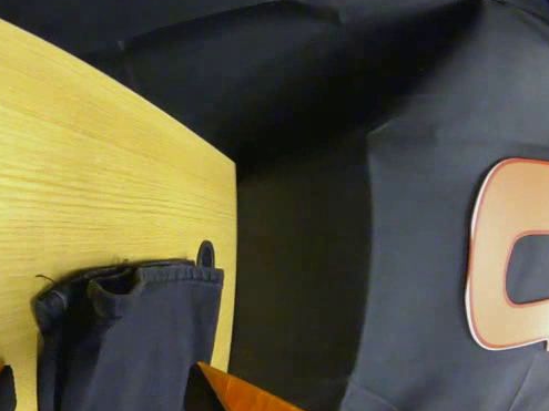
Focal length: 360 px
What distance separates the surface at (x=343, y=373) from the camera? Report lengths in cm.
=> 44
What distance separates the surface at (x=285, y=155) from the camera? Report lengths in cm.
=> 48
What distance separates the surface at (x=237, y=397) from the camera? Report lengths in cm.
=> 11
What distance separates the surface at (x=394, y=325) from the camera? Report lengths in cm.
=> 44
